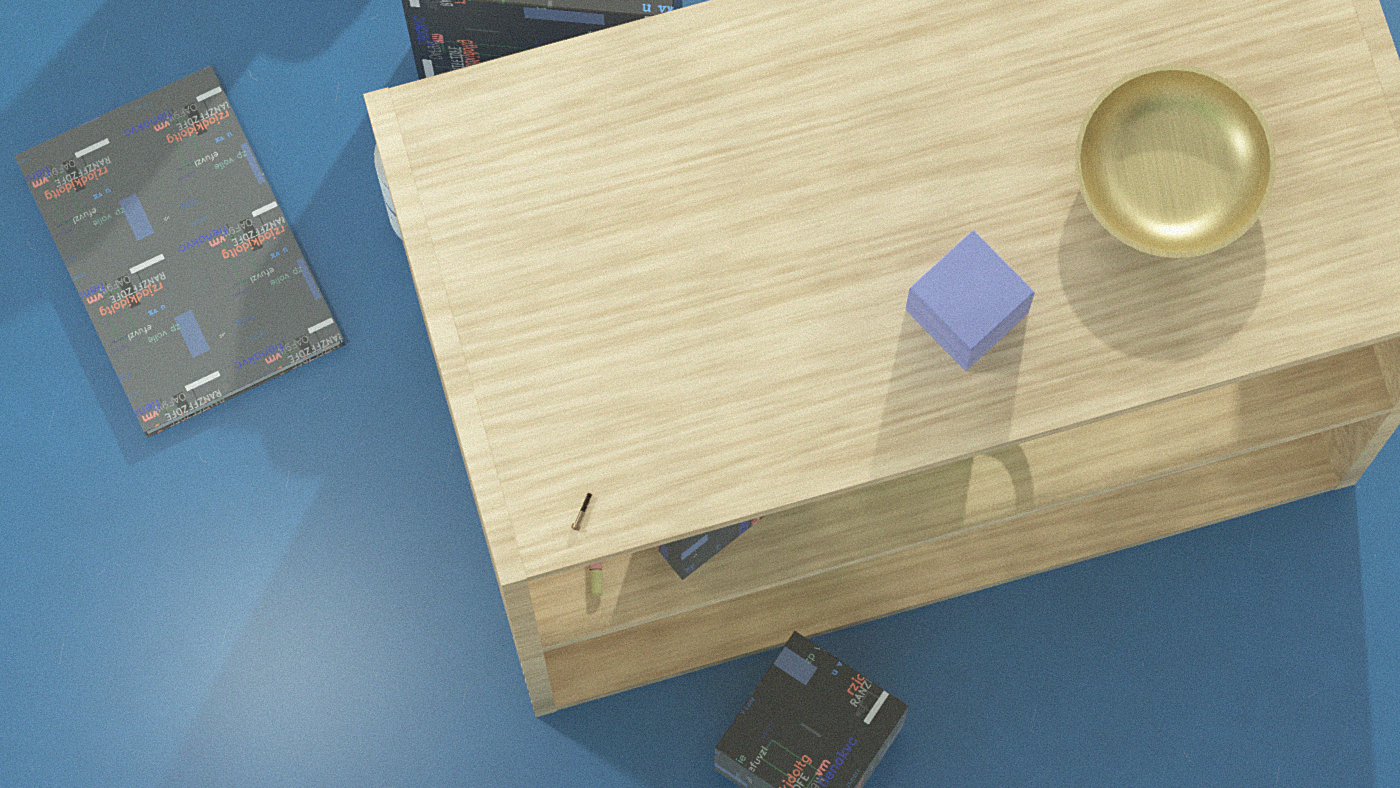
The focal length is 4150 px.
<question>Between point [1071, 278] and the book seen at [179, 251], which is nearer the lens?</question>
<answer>point [1071, 278]</answer>
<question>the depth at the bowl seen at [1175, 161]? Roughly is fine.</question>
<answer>about 2.1 metres</answer>
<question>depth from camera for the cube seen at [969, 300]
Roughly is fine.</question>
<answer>about 2.1 metres</answer>
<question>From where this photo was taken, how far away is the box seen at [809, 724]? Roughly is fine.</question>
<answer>about 2.4 metres</answer>
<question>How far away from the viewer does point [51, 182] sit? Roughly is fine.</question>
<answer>about 2.6 metres</answer>
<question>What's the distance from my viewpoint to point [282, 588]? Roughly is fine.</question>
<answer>about 2.5 metres</answer>
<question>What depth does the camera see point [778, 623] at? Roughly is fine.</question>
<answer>about 2.5 metres</answer>
